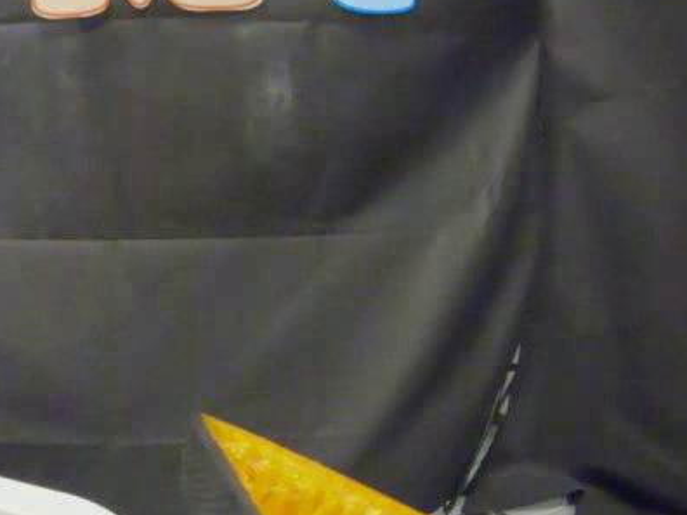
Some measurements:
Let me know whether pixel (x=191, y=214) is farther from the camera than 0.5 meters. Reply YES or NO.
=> YES
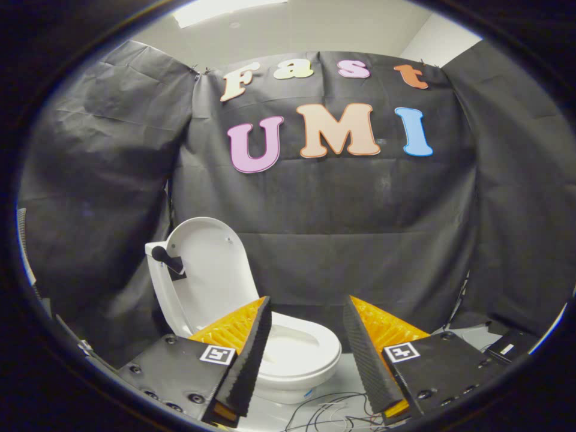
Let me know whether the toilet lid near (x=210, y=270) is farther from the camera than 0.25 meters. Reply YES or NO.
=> YES
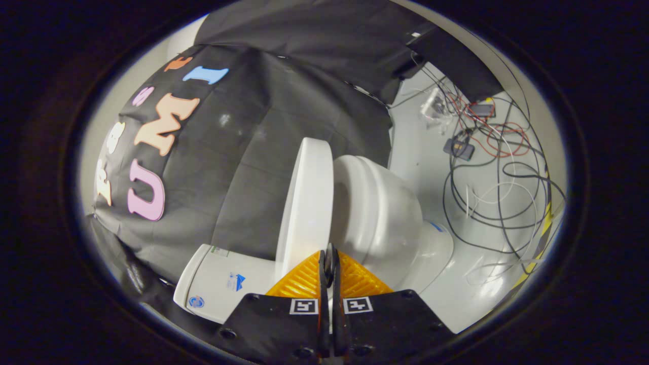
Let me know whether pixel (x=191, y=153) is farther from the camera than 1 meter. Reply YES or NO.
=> NO
